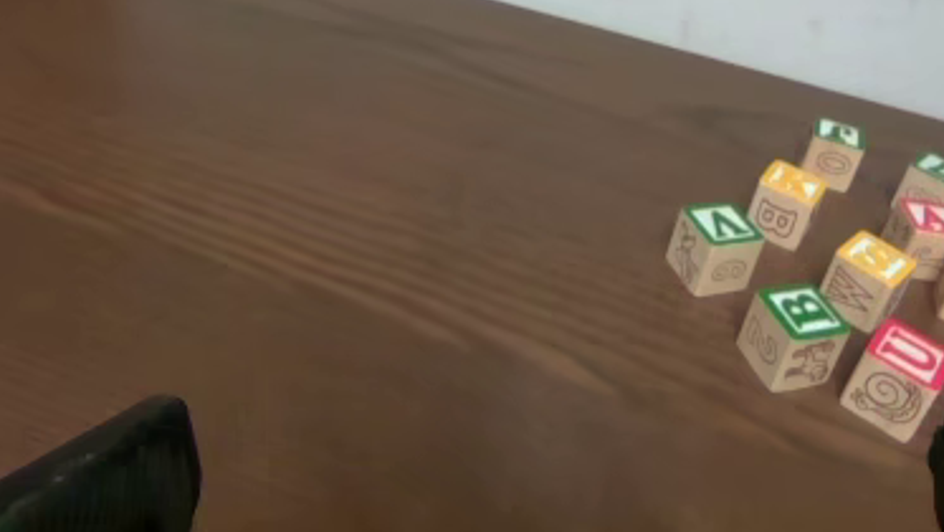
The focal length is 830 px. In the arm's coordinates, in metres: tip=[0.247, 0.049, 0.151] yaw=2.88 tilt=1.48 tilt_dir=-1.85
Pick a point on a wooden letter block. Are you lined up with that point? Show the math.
Wooden letter block: pixel (902, 371)
Where the gripper would land if it went straight down: below the picture
Error right in the picture ≈ 0.161 m
Error up in the picture ≈ 0.164 m
Picture right, in the arm's axes = (cos(yaw), sin(yaw)) = (cos(2.88), sin(2.88)) = (-0.966, 0.259)
Picture up, in the arm's axes = (-sin(yaw), cos(yaw)) = (-0.259, -0.966)
Move = error right * picture right + error up * picture up = 0.161 * (-0.966, 0.259) + 0.164 * (-0.259, -0.966) = (-0.198, -0.117) m
Goal = tip + move = (0.247, 0.049) + (-0.198, -0.117) = (0.049, -0.068) m
Length of the move = sqrt((-0.198)^2 + (-0.117)^2) = 0.230 m
Lined up (within 0.02 m)? 0.230 >= 0.02, so no
